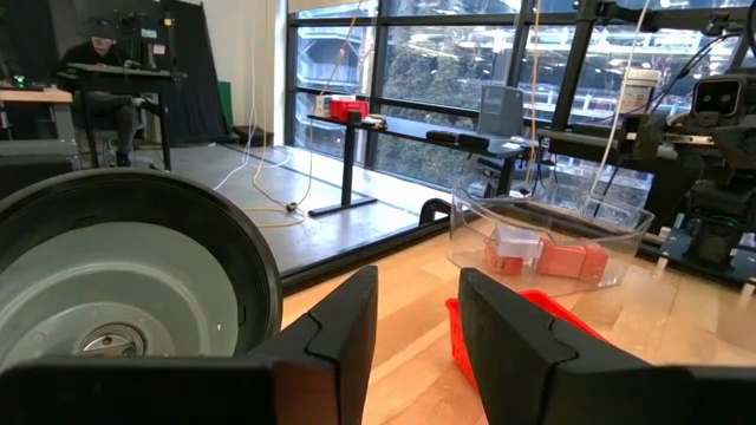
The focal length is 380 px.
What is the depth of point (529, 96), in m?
3.307
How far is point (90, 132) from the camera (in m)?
2.763
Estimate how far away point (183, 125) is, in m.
4.913
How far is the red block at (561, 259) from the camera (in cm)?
50.4
